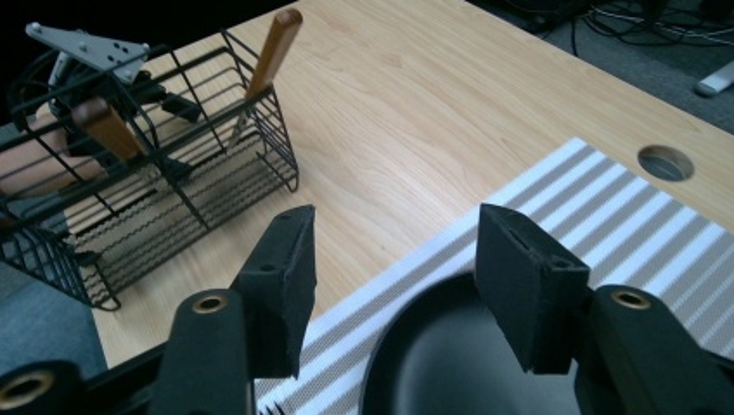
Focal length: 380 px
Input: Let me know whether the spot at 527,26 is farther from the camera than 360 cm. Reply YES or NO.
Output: NO
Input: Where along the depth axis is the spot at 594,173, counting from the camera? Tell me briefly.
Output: Roughly 36.8 cm.
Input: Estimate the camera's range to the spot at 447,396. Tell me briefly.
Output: 26.0 cm.
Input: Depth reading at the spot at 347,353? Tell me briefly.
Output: It's roughly 28.4 cm from the lens.
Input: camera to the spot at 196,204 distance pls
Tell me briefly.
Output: Close to 38.3 cm.
